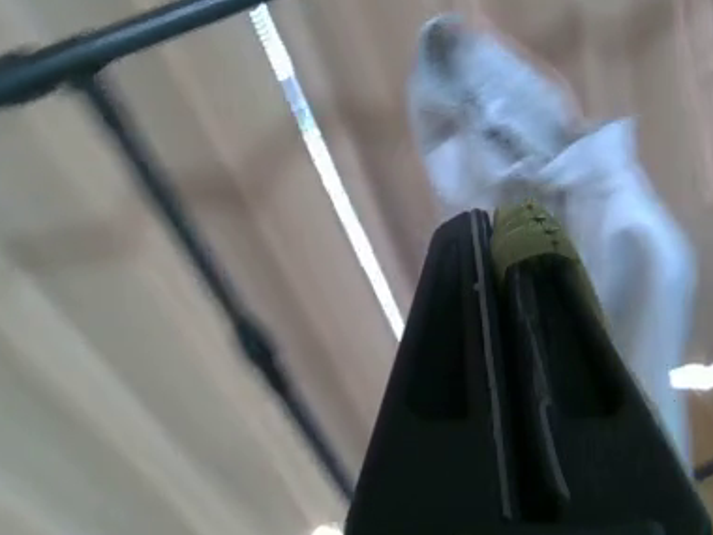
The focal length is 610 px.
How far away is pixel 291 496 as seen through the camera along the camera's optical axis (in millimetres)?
1039

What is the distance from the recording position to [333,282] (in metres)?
0.815

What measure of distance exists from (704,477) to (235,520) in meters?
0.840

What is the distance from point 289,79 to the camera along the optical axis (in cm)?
65.6

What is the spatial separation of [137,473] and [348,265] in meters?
0.449

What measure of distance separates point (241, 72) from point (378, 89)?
0.147m

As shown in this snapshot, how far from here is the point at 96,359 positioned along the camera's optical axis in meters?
0.808

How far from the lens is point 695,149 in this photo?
0.815 meters

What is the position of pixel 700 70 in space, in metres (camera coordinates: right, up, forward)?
(0.458, 0.264, 0.747)

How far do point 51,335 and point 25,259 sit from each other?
106 millimetres

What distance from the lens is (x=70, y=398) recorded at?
83.3 cm

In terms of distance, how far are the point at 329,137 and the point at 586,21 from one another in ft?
1.097

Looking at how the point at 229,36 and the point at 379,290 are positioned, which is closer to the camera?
the point at 229,36

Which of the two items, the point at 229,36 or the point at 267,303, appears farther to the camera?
the point at 267,303

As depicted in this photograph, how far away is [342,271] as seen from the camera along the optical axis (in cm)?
80.7

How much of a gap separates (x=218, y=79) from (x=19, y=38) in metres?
0.172

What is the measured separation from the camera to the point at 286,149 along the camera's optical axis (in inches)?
27.54

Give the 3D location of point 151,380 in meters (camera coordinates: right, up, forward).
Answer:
(-0.266, -0.147, 0.844)

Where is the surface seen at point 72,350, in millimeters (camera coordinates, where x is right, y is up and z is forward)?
(-342, -100, 794)

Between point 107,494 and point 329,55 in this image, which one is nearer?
point 329,55

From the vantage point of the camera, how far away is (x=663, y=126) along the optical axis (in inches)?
30.89
